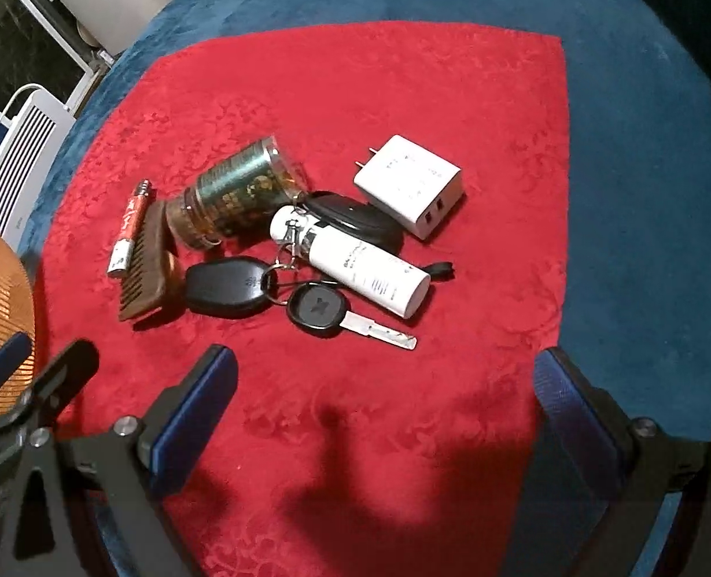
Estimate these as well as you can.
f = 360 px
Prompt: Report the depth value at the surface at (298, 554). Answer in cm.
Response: 15.2 centimeters

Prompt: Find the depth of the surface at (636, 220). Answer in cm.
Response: 15.2 centimeters

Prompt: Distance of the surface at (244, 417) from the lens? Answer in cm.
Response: 18.2 centimeters

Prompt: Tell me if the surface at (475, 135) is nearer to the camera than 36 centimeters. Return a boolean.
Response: true

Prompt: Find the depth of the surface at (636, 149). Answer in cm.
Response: 16.1 centimeters

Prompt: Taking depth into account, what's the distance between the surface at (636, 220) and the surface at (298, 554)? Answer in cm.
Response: 26.3 centimeters

